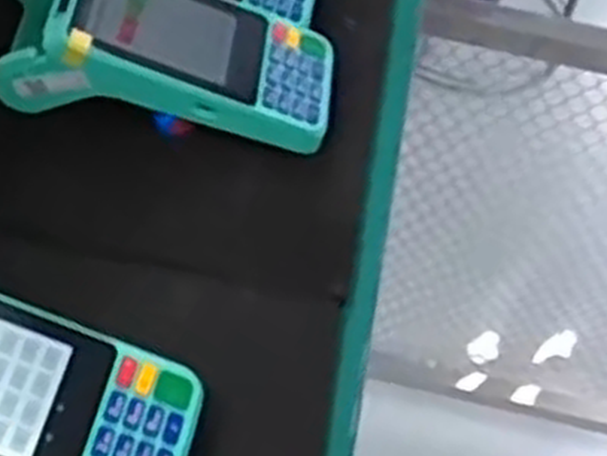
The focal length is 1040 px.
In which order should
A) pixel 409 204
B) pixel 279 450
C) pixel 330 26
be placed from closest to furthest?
pixel 279 450 < pixel 330 26 < pixel 409 204

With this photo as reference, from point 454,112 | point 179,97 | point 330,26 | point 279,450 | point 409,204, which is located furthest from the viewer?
point 409,204

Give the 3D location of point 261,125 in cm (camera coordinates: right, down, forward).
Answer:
(-2.2, -5.3, 53.7)

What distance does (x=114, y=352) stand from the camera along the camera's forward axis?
0.427 m

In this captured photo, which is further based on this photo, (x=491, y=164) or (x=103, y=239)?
(x=491, y=164)

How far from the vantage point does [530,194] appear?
1025 millimetres

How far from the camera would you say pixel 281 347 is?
492 mm

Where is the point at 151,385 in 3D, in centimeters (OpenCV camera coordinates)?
(-6.2, 6.4, 42.7)

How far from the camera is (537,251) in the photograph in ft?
3.624

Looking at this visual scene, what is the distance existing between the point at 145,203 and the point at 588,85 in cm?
50.0

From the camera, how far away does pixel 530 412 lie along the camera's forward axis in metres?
1.298

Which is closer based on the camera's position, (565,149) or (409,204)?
(565,149)

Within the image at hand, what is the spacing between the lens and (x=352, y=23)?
622mm

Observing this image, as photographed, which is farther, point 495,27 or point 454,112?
point 454,112

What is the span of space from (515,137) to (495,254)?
7.30 inches

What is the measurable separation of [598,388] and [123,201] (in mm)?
913

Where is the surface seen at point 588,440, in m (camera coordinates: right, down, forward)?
(0.357, 0.267, 1.326)

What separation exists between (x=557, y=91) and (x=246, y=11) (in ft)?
1.349

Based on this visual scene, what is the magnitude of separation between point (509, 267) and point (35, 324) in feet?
2.571

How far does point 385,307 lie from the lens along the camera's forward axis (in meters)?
1.188

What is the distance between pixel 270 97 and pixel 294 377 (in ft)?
0.486

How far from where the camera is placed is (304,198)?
20.84 inches

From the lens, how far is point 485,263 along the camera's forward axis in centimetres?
112.3
